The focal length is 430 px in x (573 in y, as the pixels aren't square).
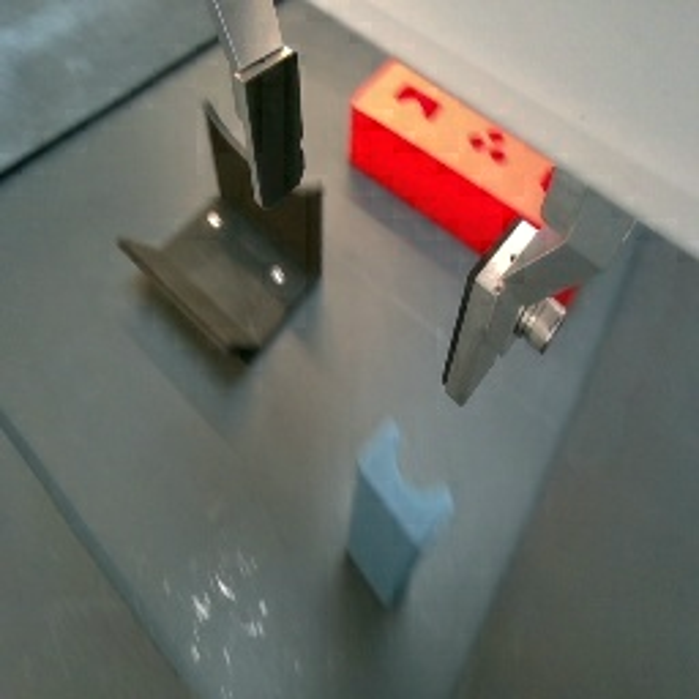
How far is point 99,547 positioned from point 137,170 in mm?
275

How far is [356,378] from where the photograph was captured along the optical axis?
1.061 feet

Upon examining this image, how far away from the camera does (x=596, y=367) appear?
0.32 m

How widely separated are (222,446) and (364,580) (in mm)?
117

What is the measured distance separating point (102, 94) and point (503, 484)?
48.1cm

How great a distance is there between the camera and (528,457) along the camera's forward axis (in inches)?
11.85

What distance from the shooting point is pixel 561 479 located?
0.28 metres

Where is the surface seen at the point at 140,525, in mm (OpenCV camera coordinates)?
(-128, 84, 270)

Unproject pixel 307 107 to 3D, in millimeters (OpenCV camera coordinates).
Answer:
(-38, -200, 468)

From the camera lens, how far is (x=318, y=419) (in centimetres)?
30.7

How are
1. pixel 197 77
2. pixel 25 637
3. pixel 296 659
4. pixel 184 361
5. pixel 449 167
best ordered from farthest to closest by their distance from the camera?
pixel 197 77, pixel 449 167, pixel 184 361, pixel 296 659, pixel 25 637

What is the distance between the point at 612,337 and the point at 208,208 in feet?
1.15

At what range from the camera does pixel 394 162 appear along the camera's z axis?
1.290 feet

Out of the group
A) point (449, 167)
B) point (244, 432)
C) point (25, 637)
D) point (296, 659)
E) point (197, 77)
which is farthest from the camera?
point (197, 77)

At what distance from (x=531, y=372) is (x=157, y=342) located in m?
0.29

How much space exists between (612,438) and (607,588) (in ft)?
0.28

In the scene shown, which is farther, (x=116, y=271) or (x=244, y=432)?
(x=116, y=271)

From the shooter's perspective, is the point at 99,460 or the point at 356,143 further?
the point at 356,143

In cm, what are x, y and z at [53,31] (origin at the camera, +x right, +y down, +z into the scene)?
(-28.8, -23.9, 42.2)

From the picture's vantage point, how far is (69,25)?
0.43 metres

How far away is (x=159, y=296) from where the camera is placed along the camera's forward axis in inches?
13.76

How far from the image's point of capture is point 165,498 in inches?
10.95

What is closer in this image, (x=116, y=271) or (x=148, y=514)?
(x=148, y=514)
